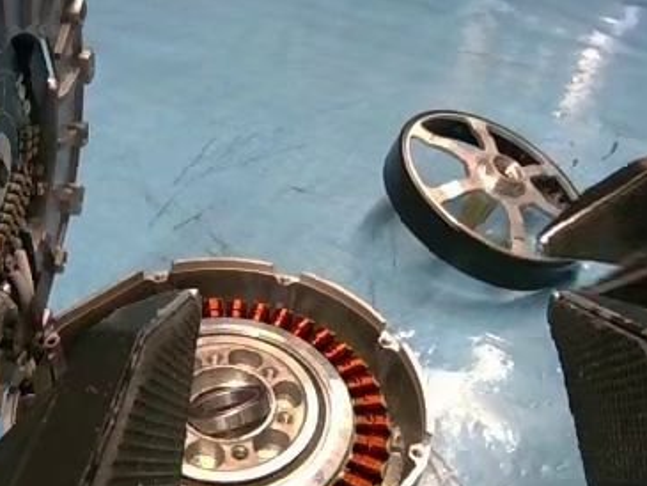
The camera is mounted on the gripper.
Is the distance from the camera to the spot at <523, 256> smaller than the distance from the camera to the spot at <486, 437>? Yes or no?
No.
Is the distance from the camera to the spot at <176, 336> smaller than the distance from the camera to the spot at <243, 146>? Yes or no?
Yes.
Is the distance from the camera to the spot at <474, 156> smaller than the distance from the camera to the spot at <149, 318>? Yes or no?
No.
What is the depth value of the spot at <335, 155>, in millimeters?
Around 319 millimetres.
